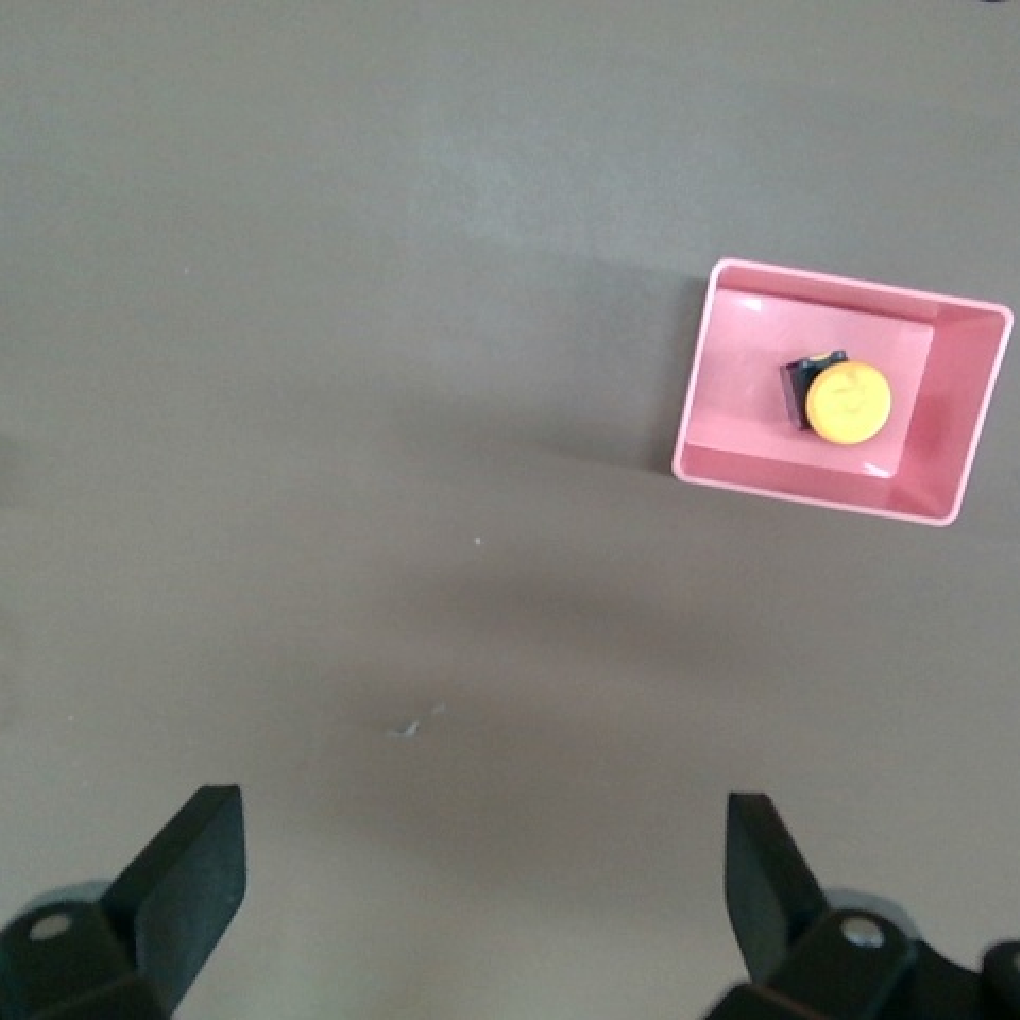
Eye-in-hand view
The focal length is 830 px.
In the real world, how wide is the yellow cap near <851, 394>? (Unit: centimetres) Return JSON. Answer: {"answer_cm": 4.0}
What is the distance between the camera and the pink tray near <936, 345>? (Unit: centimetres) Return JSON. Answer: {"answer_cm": 45.1}
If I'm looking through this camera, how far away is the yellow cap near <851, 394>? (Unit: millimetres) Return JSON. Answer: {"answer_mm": 388}
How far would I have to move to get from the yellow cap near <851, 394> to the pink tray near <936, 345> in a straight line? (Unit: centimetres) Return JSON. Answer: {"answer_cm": 10.2}
